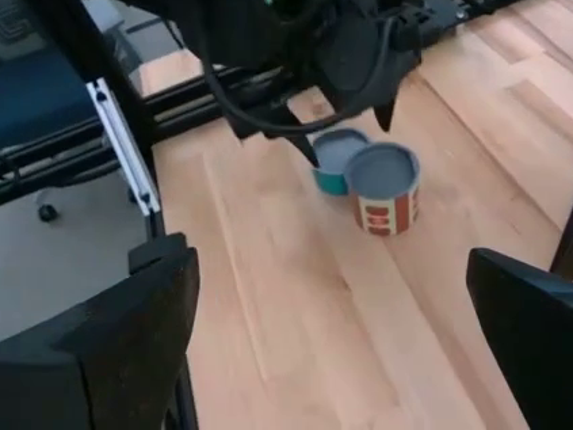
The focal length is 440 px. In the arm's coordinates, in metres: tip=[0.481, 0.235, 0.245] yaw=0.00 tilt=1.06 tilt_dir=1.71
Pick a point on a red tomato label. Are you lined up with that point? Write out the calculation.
Red tomato label: pixel (377, 220)
Going straight down, the gripper lands: below the image
Gap right in the image ~ 0.003 m
Gap up in the image ~ 0.166 m
Image right, in the arm's axes = (cos(yaw), sin(yaw)) = (cos(0.00), sin(0.00)) = (1.000, 0.000)
Image up, in the arm's axes = (-sin(yaw), cos(yaw)) = (0.000, 1.000)
Move = gap right * image right + gap up * image up = 0.003 * (1.000, 0.000) + 0.166 * (0.000, 1.000) = (0.003, 0.166) m
Target = tip + move = (0.481, 0.235) + (0.003, 0.166) = (0.484, 0.401) m
Length of the move = sqrt(0.003**2 + 0.166**2) = 0.166 m
Lined up (within 0.02 m)? 0.166 >= 0.02, so no
